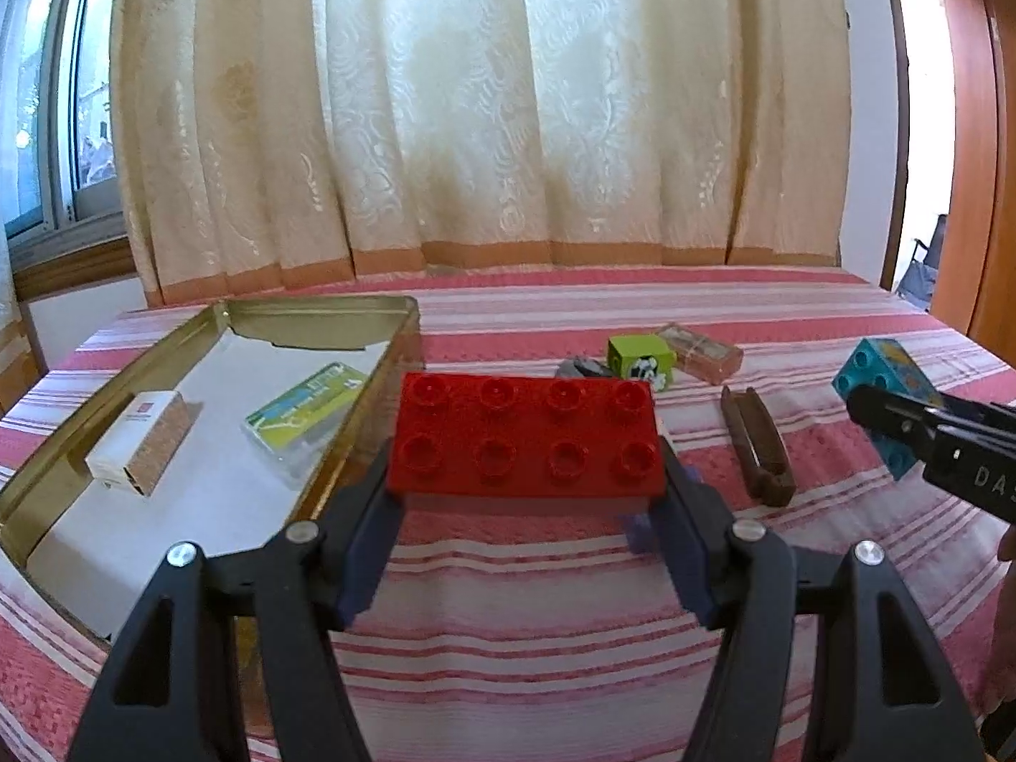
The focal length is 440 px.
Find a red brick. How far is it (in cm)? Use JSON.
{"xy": [527, 438], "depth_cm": 9.4}
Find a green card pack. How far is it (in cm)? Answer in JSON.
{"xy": [308, 417], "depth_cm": 20.8}
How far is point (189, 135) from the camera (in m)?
0.370
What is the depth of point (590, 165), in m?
0.499
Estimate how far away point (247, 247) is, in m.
0.463
